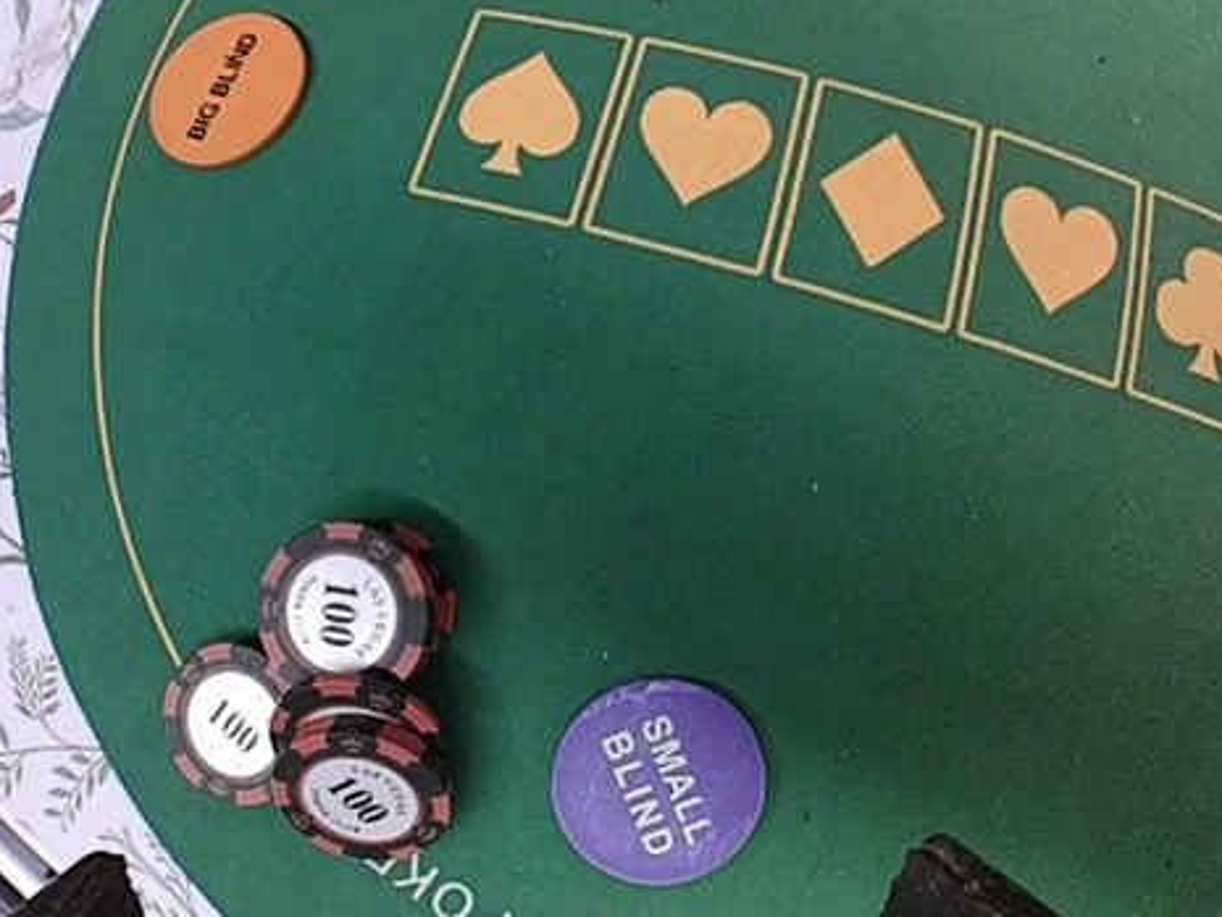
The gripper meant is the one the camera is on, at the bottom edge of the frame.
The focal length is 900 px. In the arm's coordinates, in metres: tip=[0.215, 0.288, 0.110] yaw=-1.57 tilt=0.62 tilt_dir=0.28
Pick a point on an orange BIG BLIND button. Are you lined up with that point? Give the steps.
Orange BIG BLIND button: pixel (229, 88)
Spot straight below the gripper: (600, 754)
Error right in the picture: about -0.094 m
Error up in the picture: about 0.172 m
Picture right, in the arm's axes = (cos(yaw), sin(yaw)) = (cos(-1.57), sin(-1.57)) = (0.001, -1.000)
Picture up, in the arm's axes = (-sin(yaw), cos(yaw)) = (1.000, 0.001)
Move = error right * picture right + error up * picture up = -0.094 * (0.001, -1.000) + 0.172 * (1.000, 0.001) = (0.172, 0.094) m
Target = tip + move = (0.215, 0.288) + (0.172, 0.094) = (0.387, 0.382) m
Length of the move = sqrt(0.172^2 + 0.094^2) = 0.196 m
Lined up (within 0.02 m)? 0.196 >= 0.02, so no
